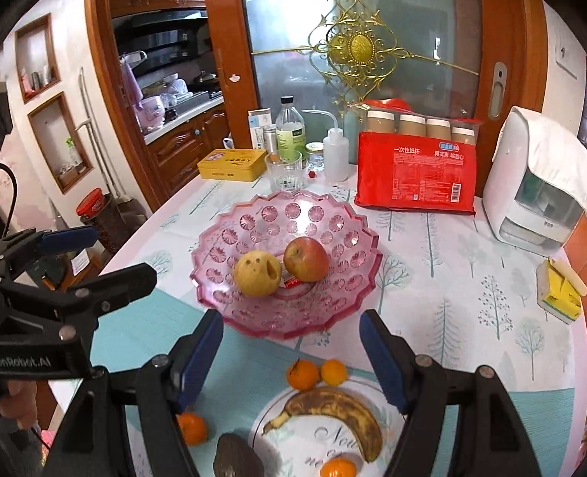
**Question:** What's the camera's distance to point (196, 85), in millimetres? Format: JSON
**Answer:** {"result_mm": 1529}

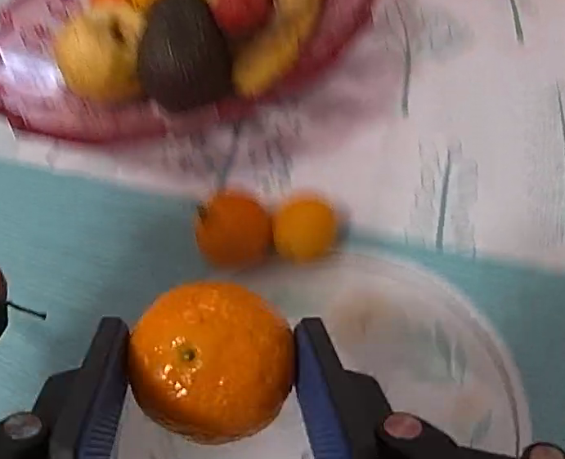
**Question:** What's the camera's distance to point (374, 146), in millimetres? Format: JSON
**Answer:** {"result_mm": 292}

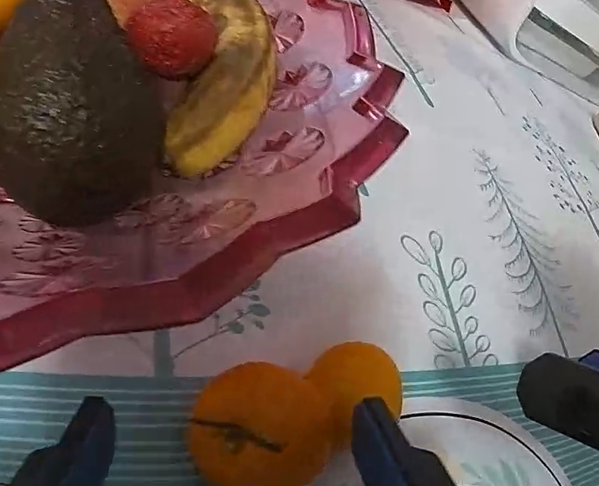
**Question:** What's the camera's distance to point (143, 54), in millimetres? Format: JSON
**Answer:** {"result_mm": 136}

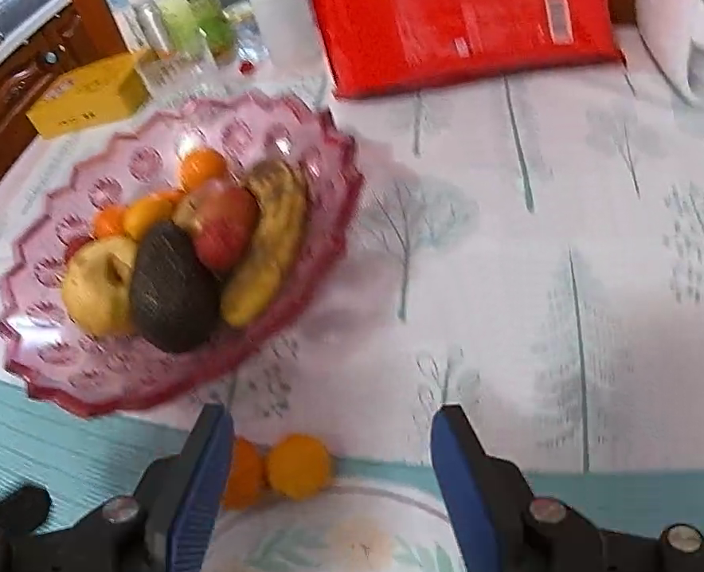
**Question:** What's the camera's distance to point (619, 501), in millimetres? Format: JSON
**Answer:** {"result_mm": 207}

